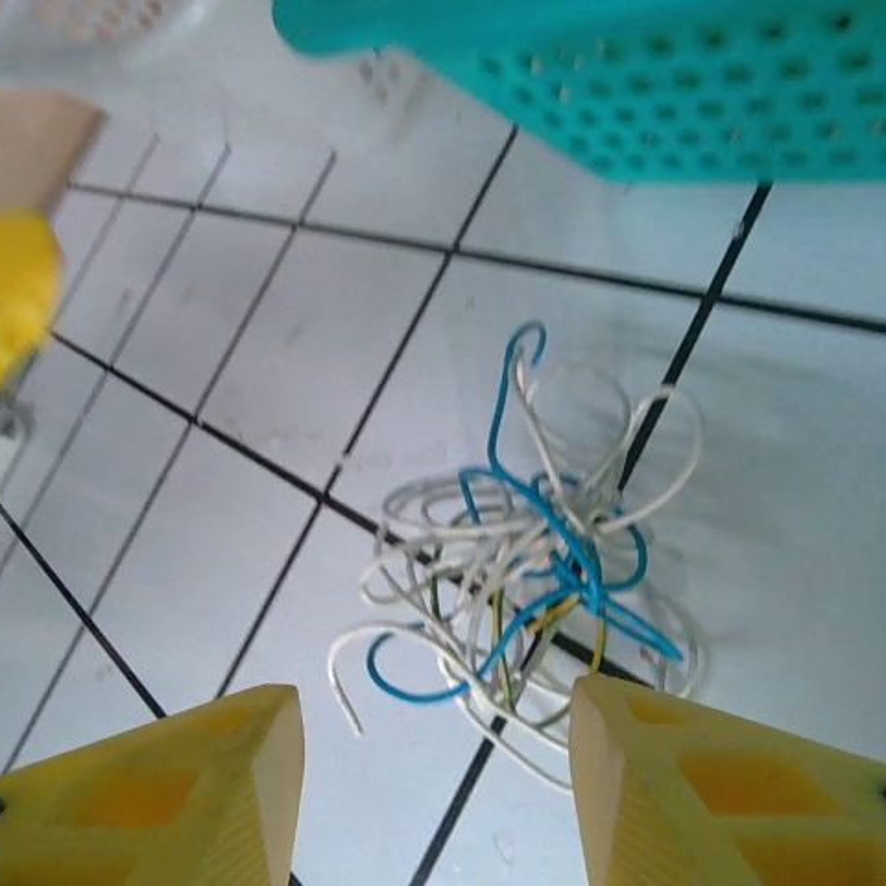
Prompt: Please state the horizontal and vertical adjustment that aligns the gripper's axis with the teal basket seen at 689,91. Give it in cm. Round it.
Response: right: 6cm, then up: 7cm

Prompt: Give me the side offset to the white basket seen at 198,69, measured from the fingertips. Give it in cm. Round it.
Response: left: 7cm

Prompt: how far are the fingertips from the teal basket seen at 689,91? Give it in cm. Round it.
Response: 14cm

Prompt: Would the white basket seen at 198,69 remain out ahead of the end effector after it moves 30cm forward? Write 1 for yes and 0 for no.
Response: 0

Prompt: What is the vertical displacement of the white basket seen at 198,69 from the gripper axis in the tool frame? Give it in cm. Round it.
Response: up: 8cm

